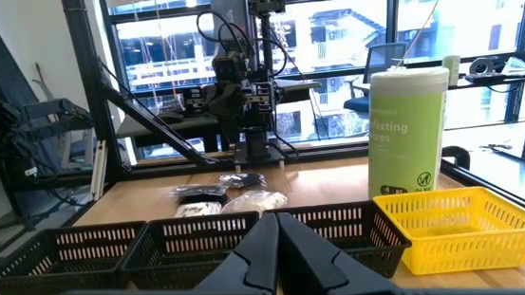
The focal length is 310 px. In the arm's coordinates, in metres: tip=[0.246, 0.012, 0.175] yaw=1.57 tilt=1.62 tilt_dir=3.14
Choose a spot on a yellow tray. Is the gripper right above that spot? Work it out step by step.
Yellow tray: at (484, 245)
Going straight down, the gripper lands: below the picture
Offset right in the picture ≈ 0.225 m
Offset up in the picture ≈ 0.192 m
Picture right, in the arm's axes = (cos(yaw), sin(yaw)) = (cos(1.57), sin(1.57)) = (0.001, 1.000)
Picture up, in the arm's axes = (-sin(yaw), cos(yaw)) = (-1.000, 0.001)
Move = offset right * picture right + offset up * picture up = 0.225 * (0.001, 1.000) + 0.192 * (-1.000, 0.001) = (-0.192, 0.225) m
Target = tip + move = (0.246, 0.012) + (-0.192, 0.225) = (0.054, 0.237) m
Distance to move = sqrt((-0.192)^2 + 0.225^2) = 0.296 m
Lined up (within 0.02 m)? 0.296 >= 0.02, so no
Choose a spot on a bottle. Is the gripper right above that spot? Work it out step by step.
Bottle: at (408, 91)
Going straight down, the gripper lands: below the picture
Offset right in the picture ≈ 0.206 m
Offset up in the picture ≈ 0.337 m
Picture right, in the arm's axes = (cos(yaw), sin(yaw)) = (cos(1.57), sin(1.57)) = (0.001, 1.000)
Picture up, in the arm's axes = (-sin(yaw), cos(yaw)) = (-1.000, 0.001)
Move = offset right * picture right + offset up * picture up = 0.206 * (0.001, 1.000) + 0.337 * (-1.000, 0.001) = (-0.337, 0.206) m
Target = tip + move = (0.246, 0.012) + (-0.337, 0.206) = (-0.091, 0.218) m
Distance to move = sqrt((-0.337)^2 + 0.206^2) = 0.395 m
Lined up (within 0.02 m)? 0.395 >= 0.02, so no
